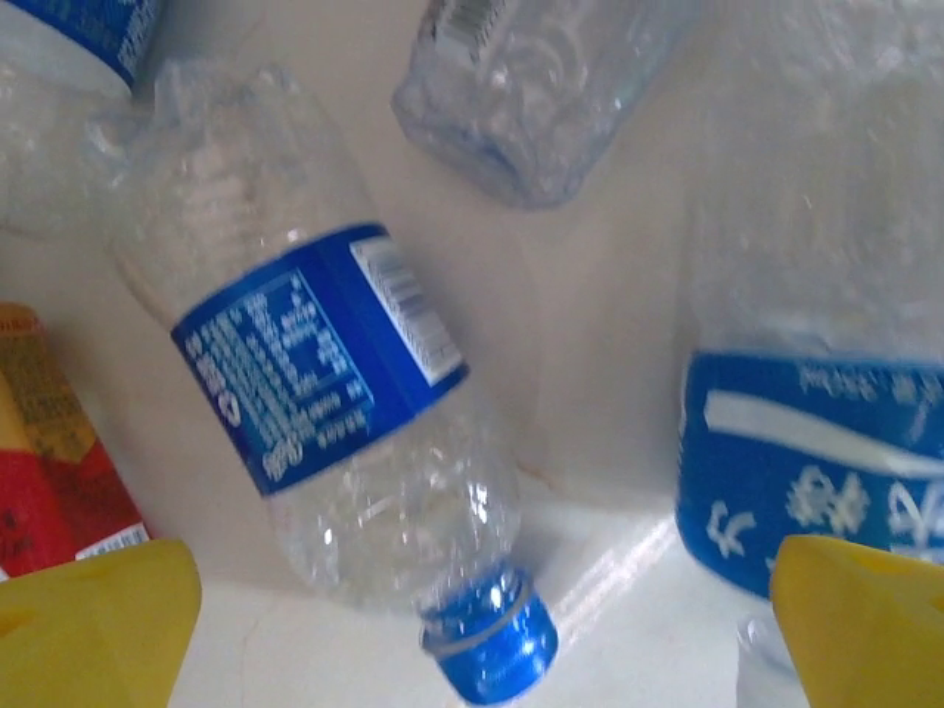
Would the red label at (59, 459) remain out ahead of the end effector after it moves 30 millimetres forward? Yes
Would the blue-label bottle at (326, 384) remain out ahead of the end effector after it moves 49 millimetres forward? No
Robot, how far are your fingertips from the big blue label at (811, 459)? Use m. That's about 0.060 metres.
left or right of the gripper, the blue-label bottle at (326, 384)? My answer: left.
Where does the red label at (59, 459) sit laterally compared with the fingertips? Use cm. Maybe 10.9 centimetres to the left.
